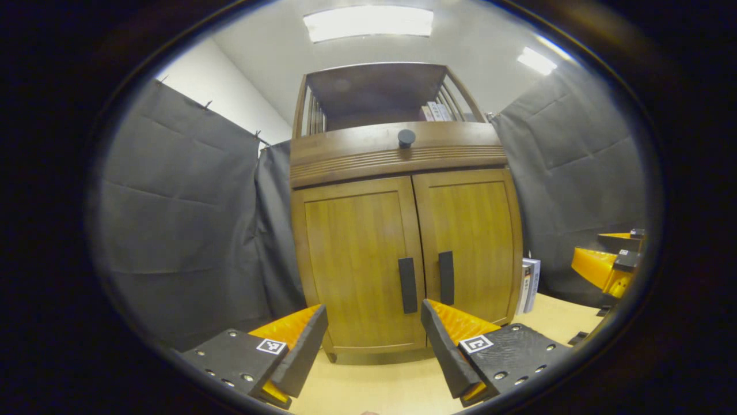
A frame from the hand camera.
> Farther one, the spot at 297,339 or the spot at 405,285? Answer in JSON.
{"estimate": "spot at 405,285"}
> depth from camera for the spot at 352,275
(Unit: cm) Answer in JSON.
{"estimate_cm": 33.1}
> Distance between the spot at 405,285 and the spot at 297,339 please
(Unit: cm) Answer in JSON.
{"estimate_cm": 27.9}
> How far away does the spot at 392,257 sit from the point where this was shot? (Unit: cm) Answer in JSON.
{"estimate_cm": 33.3}
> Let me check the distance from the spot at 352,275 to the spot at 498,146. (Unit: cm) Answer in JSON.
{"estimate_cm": 48.3}
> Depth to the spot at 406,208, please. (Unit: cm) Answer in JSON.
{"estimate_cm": 33.9}
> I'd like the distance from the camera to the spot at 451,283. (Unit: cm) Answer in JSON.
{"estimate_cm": 31.6}
